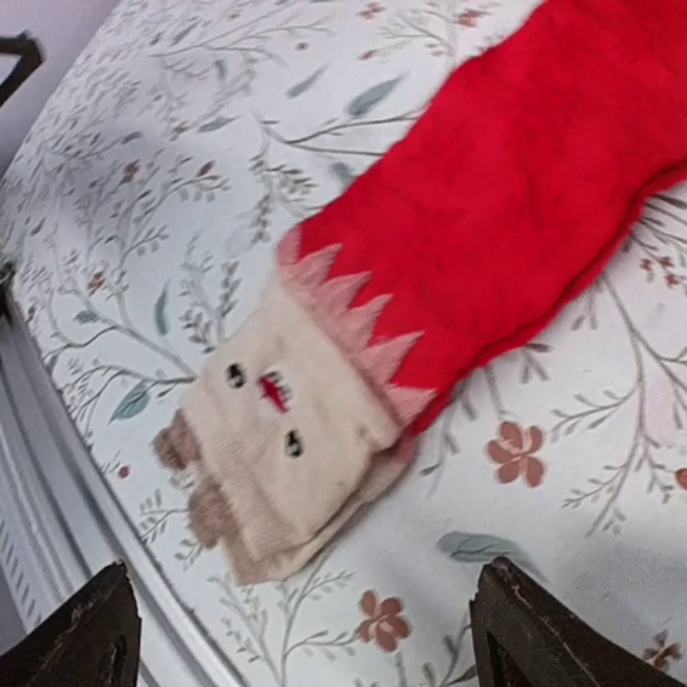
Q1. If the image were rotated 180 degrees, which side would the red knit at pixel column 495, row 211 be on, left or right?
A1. Left.

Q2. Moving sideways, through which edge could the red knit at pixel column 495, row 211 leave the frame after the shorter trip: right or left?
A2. Right.

